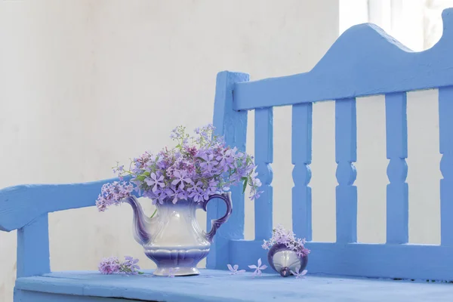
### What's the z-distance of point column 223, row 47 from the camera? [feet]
11.3 ft.

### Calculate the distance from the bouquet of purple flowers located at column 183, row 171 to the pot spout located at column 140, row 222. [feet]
0.5 ft.

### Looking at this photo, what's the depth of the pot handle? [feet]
8.0 ft.

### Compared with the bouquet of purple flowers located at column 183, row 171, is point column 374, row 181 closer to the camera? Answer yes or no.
No.

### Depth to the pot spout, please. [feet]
7.8 ft.

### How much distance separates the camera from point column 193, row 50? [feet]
11.6 ft.

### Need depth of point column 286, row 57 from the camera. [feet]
10.7 ft.

